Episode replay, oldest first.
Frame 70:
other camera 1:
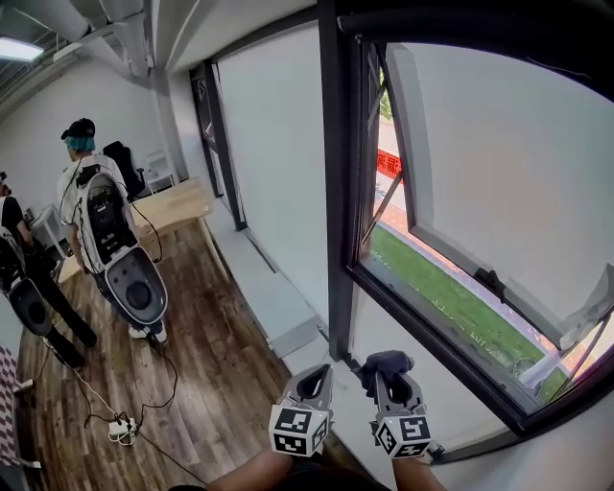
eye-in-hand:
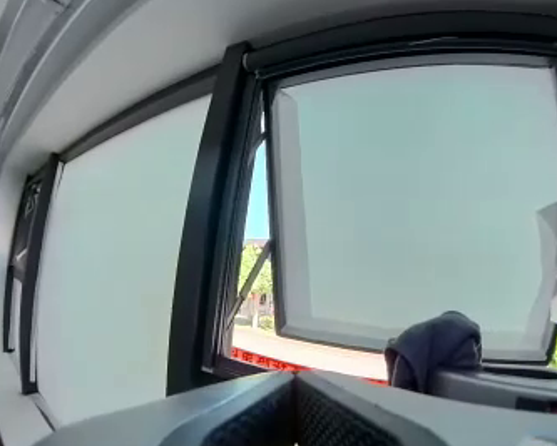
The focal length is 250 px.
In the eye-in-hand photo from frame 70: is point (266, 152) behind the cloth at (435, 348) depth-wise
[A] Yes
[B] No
A
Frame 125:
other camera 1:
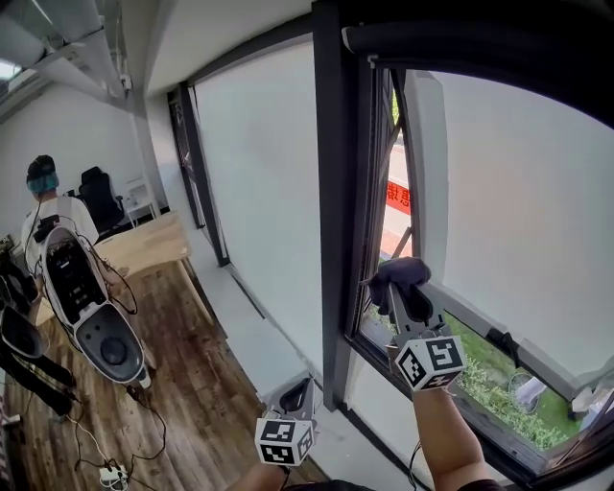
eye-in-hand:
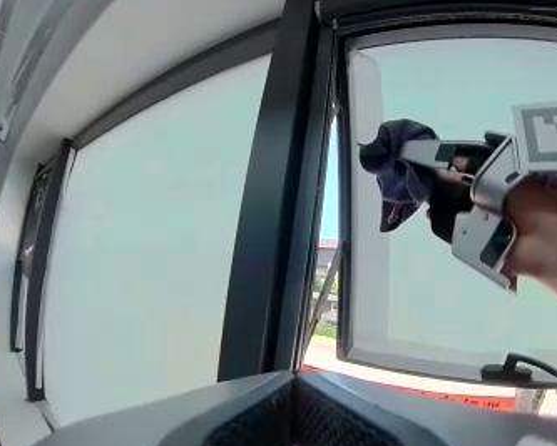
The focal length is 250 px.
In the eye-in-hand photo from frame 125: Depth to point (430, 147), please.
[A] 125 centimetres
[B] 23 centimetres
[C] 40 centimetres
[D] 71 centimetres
B
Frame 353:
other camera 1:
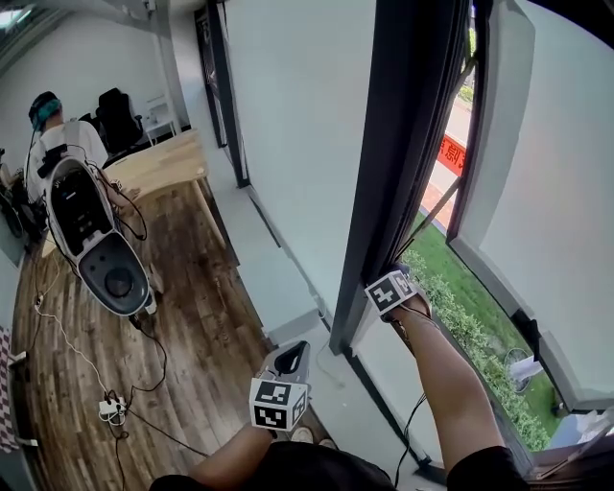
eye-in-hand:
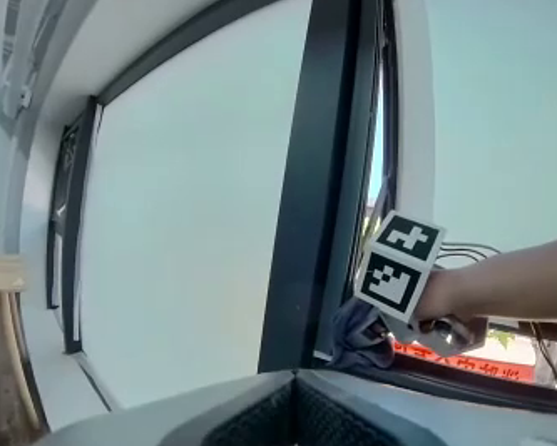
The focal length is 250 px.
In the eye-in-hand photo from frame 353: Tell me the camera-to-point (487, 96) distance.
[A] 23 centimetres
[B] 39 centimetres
B
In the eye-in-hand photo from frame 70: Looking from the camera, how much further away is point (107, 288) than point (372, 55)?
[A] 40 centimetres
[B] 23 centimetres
A
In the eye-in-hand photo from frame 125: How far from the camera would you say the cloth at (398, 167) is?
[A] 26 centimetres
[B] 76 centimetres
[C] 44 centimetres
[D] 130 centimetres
A
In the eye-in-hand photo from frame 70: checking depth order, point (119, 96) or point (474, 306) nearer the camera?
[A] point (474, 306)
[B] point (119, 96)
A
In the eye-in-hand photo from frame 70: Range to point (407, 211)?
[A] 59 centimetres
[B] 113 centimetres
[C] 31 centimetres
A
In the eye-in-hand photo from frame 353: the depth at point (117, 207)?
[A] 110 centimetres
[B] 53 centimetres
A
